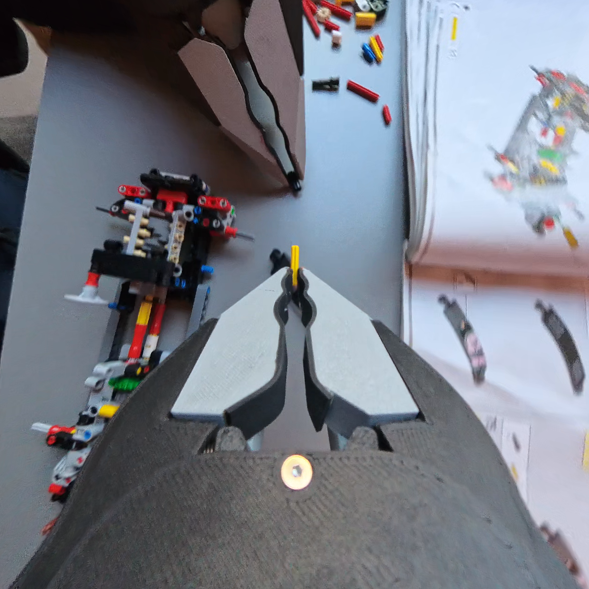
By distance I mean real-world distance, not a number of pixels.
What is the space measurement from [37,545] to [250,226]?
289 millimetres

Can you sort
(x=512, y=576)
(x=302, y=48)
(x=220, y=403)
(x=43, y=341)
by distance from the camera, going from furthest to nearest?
(x=43, y=341), (x=302, y=48), (x=220, y=403), (x=512, y=576)

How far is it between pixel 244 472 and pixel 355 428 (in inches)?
1.17

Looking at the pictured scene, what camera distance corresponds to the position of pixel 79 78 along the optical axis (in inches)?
9.64

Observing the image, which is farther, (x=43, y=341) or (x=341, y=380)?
(x=43, y=341)

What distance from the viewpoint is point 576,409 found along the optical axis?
0.569 ft

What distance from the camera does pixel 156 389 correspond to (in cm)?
7.0

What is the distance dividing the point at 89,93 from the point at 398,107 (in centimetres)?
28.2

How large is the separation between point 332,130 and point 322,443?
25.1 centimetres

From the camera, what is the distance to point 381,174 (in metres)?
0.212

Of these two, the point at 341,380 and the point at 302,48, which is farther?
the point at 302,48

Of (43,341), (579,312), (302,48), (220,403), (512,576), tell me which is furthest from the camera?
(43,341)

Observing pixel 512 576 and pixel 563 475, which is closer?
pixel 512 576

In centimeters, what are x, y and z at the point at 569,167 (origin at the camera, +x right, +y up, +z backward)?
(18.1, 8.4, -16.8)

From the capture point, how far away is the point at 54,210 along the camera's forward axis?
0.229m

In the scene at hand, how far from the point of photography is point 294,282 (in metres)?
0.136

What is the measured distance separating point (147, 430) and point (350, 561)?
49 mm

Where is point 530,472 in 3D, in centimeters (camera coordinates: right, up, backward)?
(15.8, -11.9, -17.1)

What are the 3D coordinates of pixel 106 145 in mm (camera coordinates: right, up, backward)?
(-170, 134, -234)

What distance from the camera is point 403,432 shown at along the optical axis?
0.198 ft

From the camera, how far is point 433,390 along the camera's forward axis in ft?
0.231

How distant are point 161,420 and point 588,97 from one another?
0.335m

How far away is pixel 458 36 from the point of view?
21.3cm
